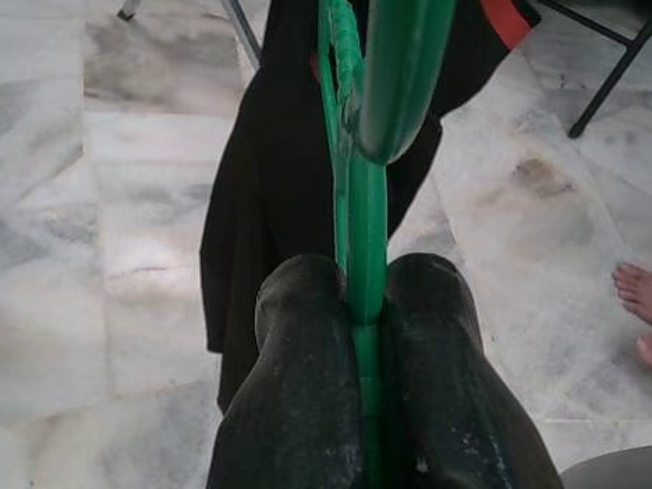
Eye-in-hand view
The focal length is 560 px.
Depth estimate for point (107,110), please.
1) 556 mm
2) 158 mm
3) 1041 mm
4) 297 mm
3
Now determine: point (649,197) or point (364,96), which is farther from the camera?
1) point (364,96)
2) point (649,197)
2
I want the one farther from the camera, point (158,233) or point (73,403).
1) point (73,403)
2) point (158,233)
2
